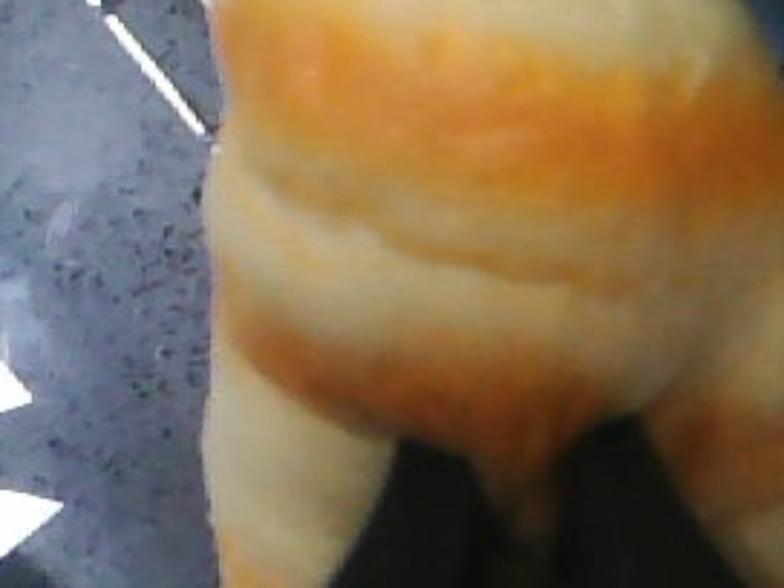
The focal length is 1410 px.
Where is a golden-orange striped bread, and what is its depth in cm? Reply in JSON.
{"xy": [514, 206], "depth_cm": 10.5}
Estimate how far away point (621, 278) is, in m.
0.108
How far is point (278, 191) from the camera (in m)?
0.109
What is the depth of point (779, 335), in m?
0.118
